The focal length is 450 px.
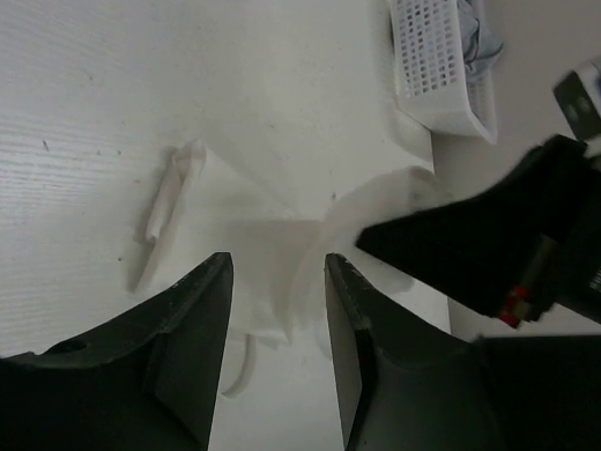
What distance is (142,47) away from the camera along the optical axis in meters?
0.284

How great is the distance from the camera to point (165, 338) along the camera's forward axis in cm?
8.0

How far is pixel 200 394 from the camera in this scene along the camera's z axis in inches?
4.10

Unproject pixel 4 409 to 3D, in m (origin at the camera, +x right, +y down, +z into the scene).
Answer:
(-0.026, 0.016, 0.040)

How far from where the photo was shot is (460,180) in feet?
2.707

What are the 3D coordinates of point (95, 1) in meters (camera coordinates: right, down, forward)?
(-0.121, -0.132, 0.258)

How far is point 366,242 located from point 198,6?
22.1 centimetres

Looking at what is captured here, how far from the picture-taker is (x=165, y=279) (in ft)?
0.923

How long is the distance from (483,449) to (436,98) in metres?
0.650

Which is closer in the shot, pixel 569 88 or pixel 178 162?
pixel 569 88

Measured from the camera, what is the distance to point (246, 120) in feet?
1.204

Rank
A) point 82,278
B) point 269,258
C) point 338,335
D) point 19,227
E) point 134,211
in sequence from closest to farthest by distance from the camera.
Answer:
point 338,335 → point 19,227 → point 82,278 → point 134,211 → point 269,258

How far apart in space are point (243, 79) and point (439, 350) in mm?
337

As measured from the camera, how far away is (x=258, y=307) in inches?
14.11

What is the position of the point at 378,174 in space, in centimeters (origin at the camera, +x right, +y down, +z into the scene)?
(10.1, -6.7, 58.8)

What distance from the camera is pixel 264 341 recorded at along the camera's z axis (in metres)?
0.361

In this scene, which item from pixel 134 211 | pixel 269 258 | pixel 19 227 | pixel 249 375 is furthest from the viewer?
pixel 269 258

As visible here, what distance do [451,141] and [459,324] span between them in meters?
0.334

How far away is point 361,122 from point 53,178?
1.313 ft

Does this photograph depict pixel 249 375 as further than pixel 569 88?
Yes

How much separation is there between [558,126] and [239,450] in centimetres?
70.8

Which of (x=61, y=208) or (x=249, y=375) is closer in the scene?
(x=61, y=208)

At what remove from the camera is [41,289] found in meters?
0.219
